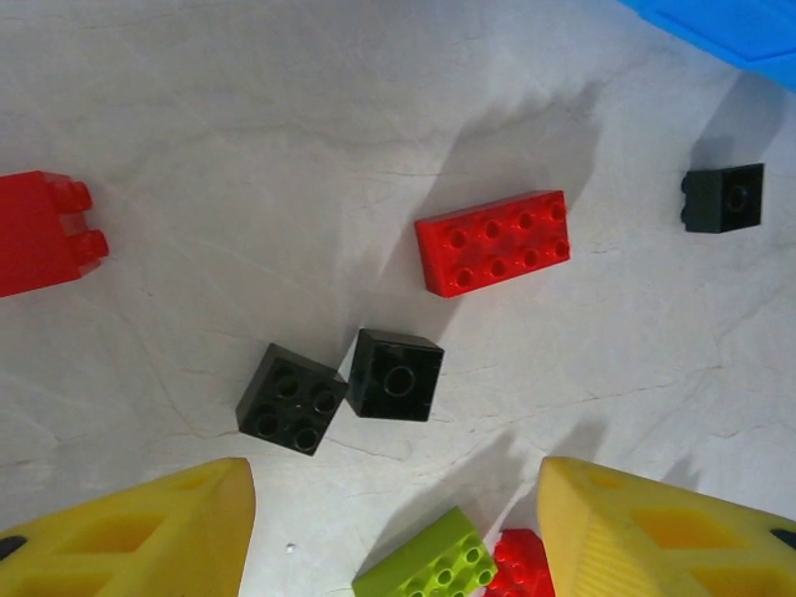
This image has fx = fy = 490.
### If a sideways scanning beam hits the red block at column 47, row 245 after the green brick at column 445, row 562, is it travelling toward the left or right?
Left

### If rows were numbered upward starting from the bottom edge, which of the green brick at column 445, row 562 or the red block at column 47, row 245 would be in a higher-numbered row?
The red block

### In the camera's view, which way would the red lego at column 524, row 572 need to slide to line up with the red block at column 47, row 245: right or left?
Left

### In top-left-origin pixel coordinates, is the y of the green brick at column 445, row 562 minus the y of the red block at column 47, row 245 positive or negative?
Positive

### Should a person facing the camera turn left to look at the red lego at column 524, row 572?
Yes

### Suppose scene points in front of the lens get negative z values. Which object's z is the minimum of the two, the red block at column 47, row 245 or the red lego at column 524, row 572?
The red lego

